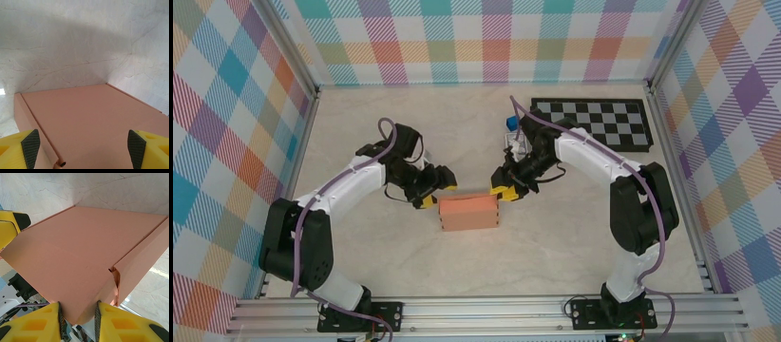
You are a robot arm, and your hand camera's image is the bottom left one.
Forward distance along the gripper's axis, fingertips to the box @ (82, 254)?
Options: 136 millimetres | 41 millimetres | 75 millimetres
41 millimetres
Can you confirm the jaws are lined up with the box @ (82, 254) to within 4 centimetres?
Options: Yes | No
Yes
